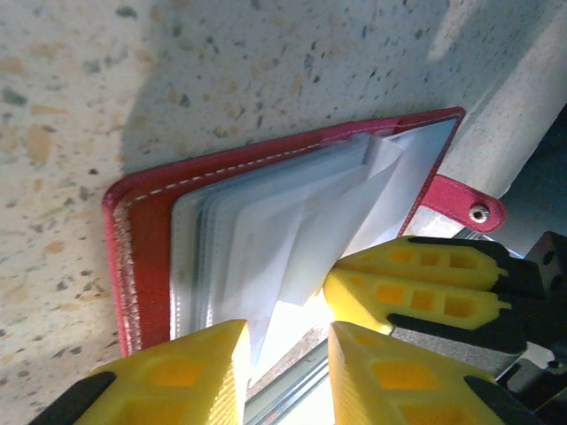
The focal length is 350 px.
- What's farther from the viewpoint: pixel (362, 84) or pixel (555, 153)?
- pixel (555, 153)
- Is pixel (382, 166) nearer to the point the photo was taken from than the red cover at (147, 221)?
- no
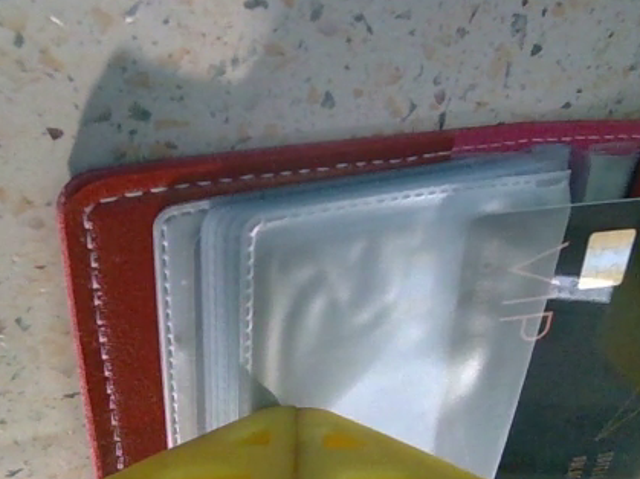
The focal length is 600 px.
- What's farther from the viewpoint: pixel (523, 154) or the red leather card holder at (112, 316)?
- pixel (523, 154)
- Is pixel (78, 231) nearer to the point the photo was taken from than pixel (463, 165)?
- yes
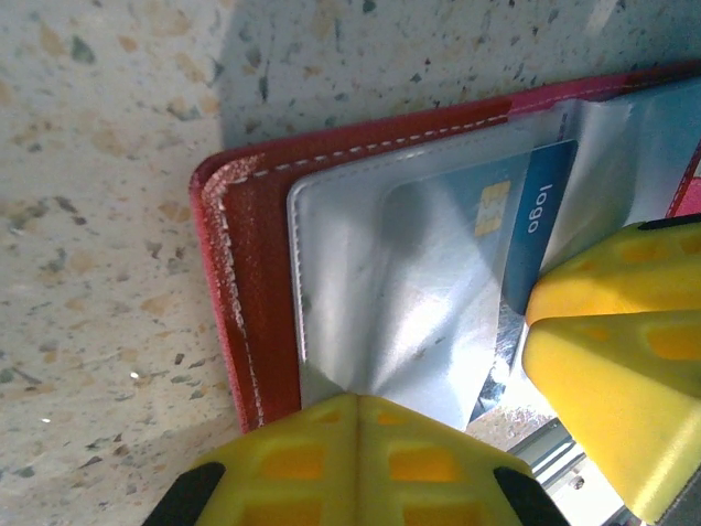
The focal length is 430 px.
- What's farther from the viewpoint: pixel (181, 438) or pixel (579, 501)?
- pixel (579, 501)
